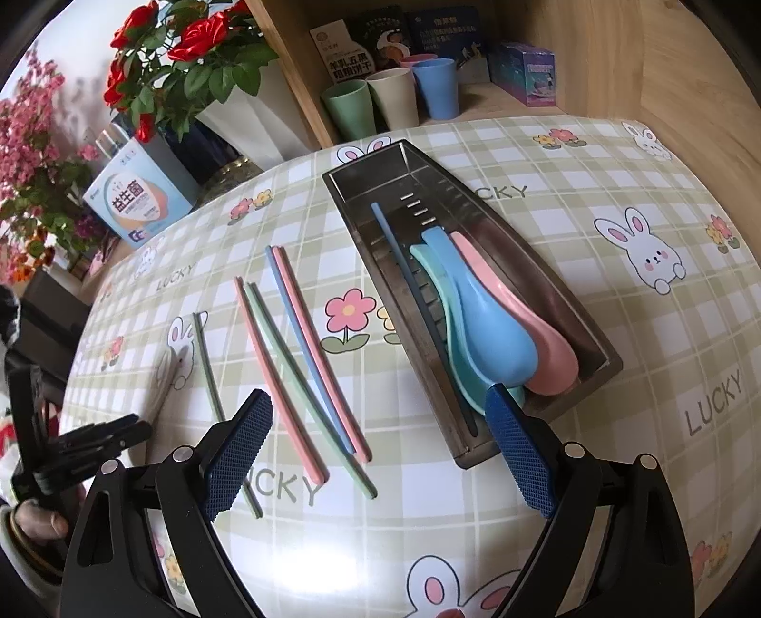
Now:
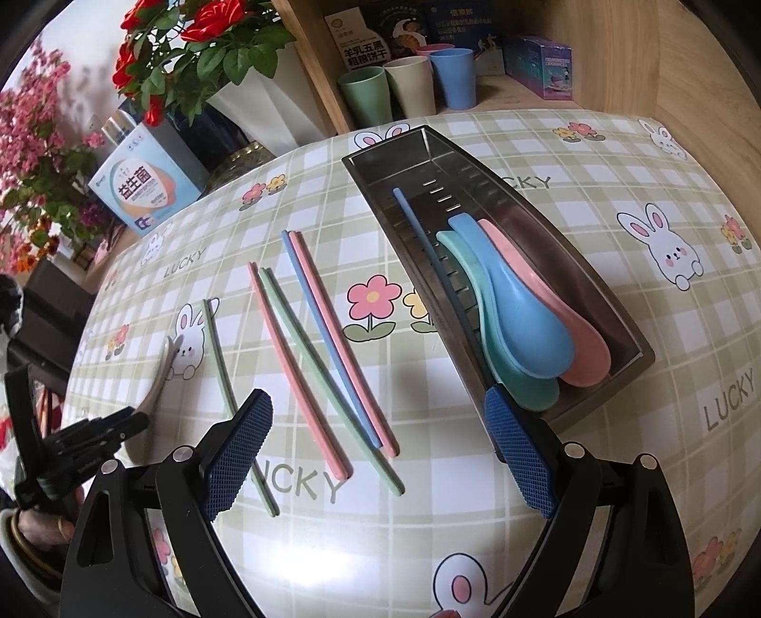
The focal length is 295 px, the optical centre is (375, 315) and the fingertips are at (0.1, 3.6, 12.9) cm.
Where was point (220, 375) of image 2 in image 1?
[208, 385]
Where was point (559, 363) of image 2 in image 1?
[523, 372]
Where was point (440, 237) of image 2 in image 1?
[412, 251]
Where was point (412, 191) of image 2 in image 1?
[390, 206]
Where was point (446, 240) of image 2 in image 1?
[418, 254]
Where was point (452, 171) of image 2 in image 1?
[428, 184]
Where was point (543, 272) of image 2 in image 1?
[514, 282]
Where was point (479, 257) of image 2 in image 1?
[447, 270]
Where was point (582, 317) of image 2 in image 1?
[551, 325]
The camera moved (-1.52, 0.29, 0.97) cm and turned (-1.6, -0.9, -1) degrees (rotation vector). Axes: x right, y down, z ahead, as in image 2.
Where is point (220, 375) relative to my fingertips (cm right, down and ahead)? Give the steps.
Match in image 1: (208, 385)
Lens distortion: too large to triangulate
Depth ≈ 22.7 cm
Right of the camera ≈ -13.5 cm
Down from the camera ≈ 5.2 cm
Offset = (right, down, depth) - fingertips = (-13.5, 5.2, 22.7) - (0.1, 3.6, 12.9) = (-13.6, 1.6, 9.8) cm
Between the fingers? no
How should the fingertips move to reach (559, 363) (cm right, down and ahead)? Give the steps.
Match in image 1: (523, 372)
Lens distortion: too large to triangulate
Depth ≈ 12.4 cm
Right of the camera ≈ 9.1 cm
Down from the camera ≈ 2.4 cm
Offset = (right, down, depth) - fingertips = (9.1, 2.4, 12.4) - (0.1, 3.6, 12.9) = (9.0, -1.2, -0.5) cm
Between the fingers? no
